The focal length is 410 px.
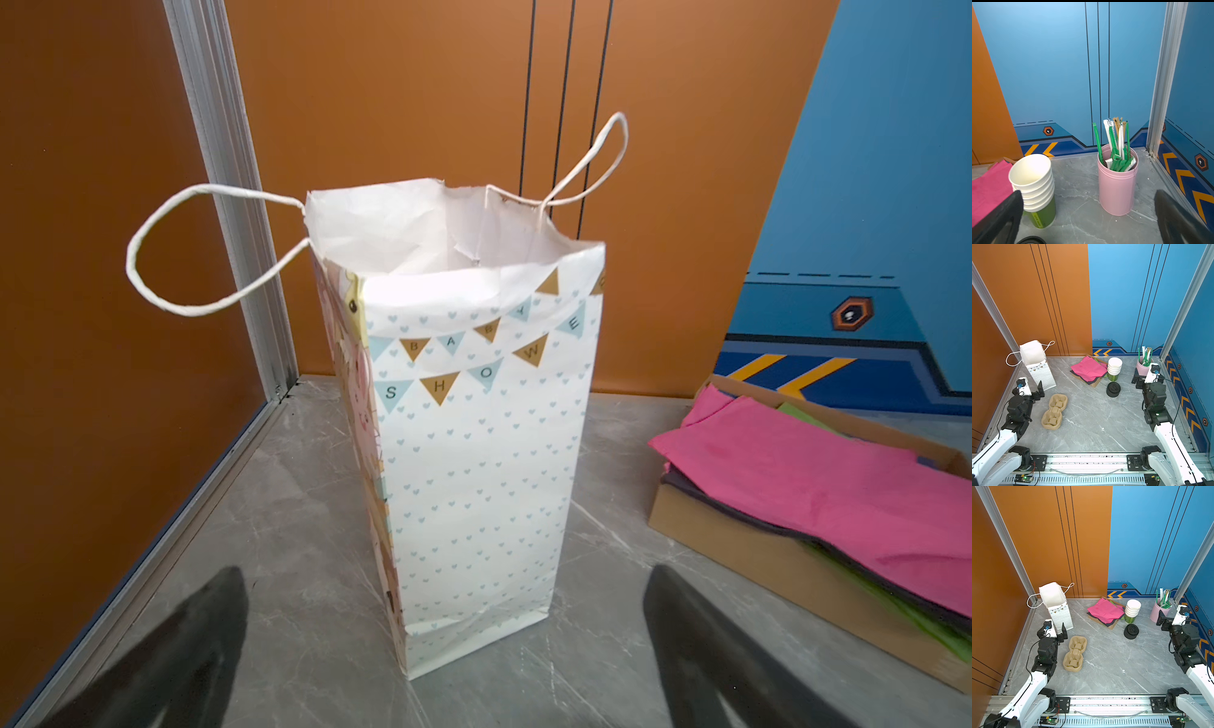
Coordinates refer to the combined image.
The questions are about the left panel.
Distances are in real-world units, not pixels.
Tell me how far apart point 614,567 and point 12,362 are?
1.570 feet

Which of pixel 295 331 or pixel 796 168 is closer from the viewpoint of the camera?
pixel 796 168

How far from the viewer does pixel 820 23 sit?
0.411 meters

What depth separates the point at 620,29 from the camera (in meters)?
0.411

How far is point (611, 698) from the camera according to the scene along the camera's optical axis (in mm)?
283

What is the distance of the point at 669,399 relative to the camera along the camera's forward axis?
585 mm

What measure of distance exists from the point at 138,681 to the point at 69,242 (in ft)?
1.242

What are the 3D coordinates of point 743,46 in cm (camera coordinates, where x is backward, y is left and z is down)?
(-41.8, -24.7, -28.9)

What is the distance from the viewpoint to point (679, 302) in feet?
1.788

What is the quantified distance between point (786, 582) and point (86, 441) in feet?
1.876

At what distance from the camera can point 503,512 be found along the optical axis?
238 mm

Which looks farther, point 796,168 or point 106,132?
point 796,168

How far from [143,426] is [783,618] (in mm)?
570

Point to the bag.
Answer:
(478, 472)

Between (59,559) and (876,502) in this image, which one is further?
(876,502)

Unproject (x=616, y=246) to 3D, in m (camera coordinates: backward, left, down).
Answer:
(-0.514, -0.155, -0.135)

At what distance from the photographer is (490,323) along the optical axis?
0.169 metres

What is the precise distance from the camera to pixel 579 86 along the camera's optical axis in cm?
43.3
